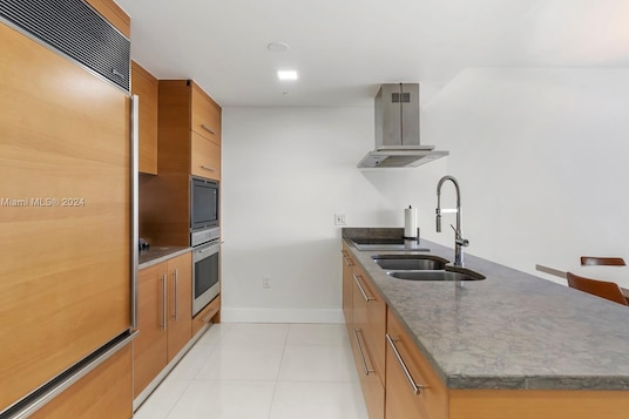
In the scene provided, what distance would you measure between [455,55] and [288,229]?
84.9 inches

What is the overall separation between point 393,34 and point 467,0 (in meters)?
0.43

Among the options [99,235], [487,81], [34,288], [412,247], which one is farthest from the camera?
[487,81]

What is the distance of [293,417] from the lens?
6.34 feet

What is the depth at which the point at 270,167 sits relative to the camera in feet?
11.4

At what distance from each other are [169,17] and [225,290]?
258 cm

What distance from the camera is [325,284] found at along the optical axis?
138 inches

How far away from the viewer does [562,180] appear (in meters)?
3.32

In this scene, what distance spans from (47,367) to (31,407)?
0.13 metres

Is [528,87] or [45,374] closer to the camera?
[45,374]

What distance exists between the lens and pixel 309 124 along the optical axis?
3.48 metres

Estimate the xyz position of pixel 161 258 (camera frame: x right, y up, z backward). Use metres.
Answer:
(-0.99, -0.32, -2.15)

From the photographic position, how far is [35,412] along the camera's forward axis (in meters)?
1.12

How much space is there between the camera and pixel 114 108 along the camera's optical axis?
1.52 m

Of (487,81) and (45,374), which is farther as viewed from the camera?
(487,81)

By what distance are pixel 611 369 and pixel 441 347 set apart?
320mm

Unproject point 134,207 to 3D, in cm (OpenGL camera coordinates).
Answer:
(-91, 1, -166)

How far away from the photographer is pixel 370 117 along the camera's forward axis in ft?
11.5

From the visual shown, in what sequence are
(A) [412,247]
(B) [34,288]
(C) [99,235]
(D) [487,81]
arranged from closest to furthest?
(B) [34,288] < (C) [99,235] < (A) [412,247] < (D) [487,81]

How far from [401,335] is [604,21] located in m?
2.70

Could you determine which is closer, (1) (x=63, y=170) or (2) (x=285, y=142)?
(1) (x=63, y=170)

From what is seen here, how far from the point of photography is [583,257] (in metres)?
3.02

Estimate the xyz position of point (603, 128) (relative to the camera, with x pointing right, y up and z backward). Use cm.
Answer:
(283, 80, -330)
